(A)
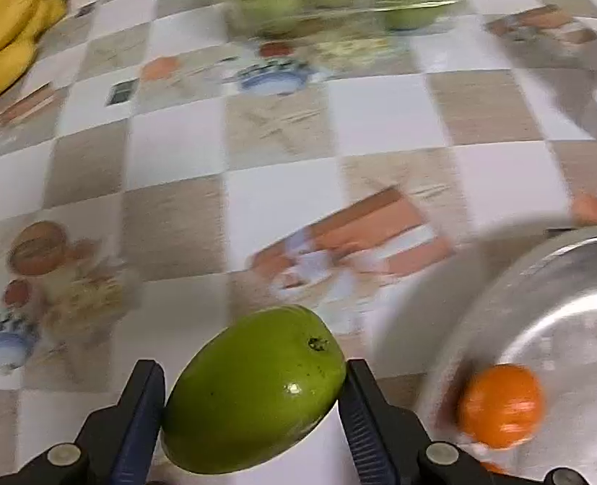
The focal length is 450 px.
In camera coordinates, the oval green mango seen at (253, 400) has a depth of 10cm.
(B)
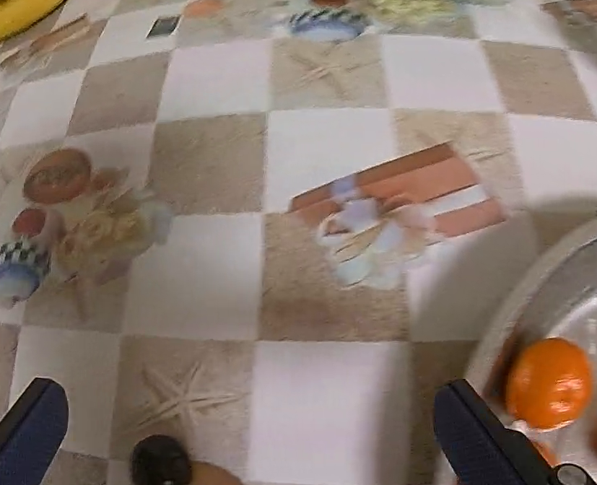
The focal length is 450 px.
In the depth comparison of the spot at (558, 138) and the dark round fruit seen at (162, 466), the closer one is the dark round fruit seen at (162, 466).
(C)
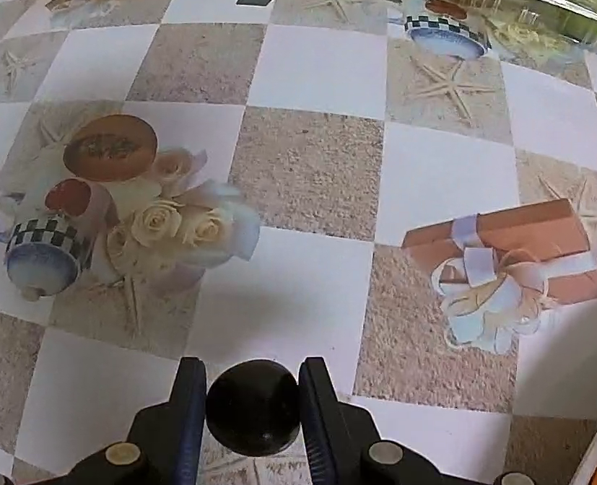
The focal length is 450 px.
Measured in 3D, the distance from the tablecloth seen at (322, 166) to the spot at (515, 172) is 9cm.
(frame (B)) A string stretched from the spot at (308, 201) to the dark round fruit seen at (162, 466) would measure 14cm.
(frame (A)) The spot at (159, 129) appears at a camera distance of 28cm.
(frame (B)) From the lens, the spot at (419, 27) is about 26cm away.
